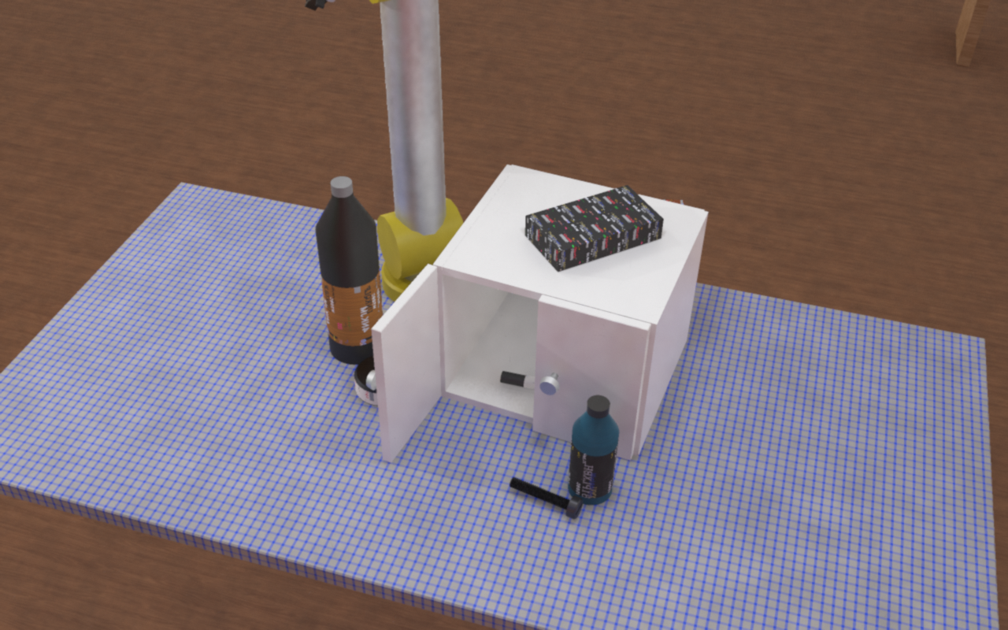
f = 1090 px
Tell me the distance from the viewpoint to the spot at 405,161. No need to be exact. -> It's about 5 feet away.
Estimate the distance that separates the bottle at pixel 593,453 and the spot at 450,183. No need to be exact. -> That's roughly 8 feet.
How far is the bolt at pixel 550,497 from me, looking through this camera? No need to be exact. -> Roughly 5 feet from the viewpoint.
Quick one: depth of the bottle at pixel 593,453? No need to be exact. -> Estimated at 5 feet.
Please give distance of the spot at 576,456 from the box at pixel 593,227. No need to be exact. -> It's about 1 foot.
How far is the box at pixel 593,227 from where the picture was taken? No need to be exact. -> About 5 feet.
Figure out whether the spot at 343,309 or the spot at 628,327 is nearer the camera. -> The spot at 628,327 is closest.
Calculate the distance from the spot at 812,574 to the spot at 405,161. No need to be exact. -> Just about 3 feet.
